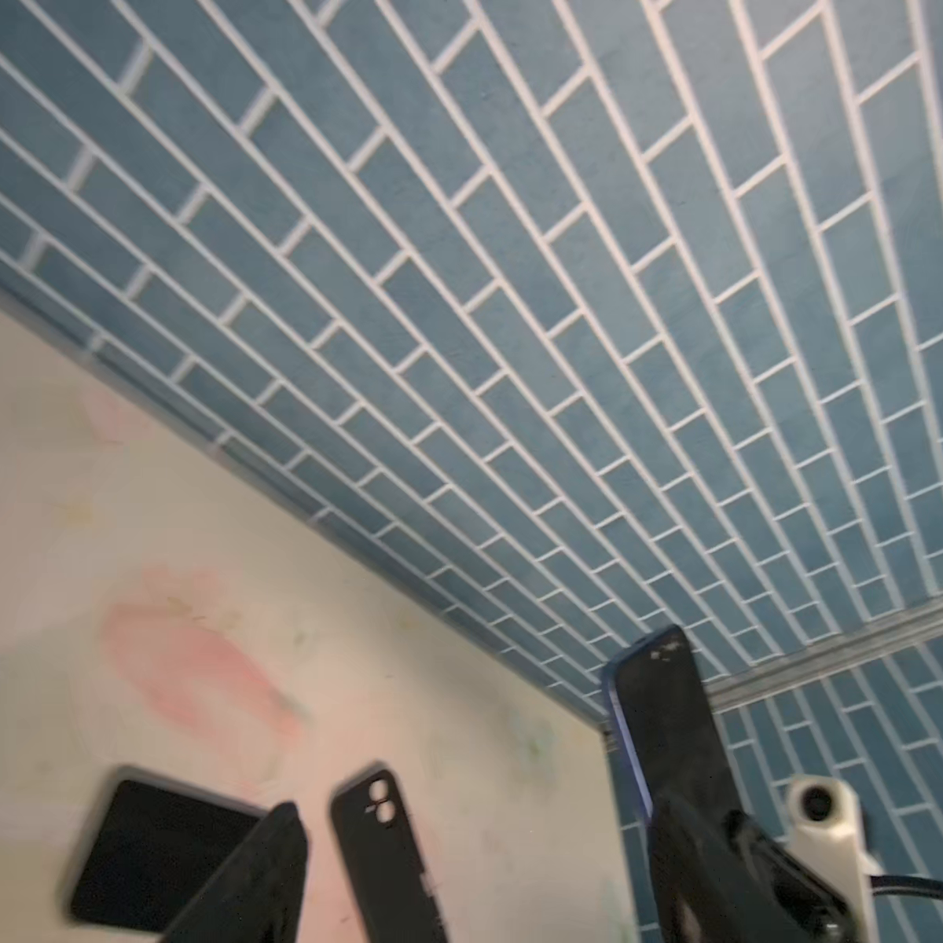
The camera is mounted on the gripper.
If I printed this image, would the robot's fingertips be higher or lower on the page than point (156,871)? higher
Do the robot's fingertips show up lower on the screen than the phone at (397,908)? no
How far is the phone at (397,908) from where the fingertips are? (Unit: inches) 16.0 inches
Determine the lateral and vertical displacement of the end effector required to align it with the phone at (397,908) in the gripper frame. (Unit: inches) left by 2.3 inches and down by 14.1 inches
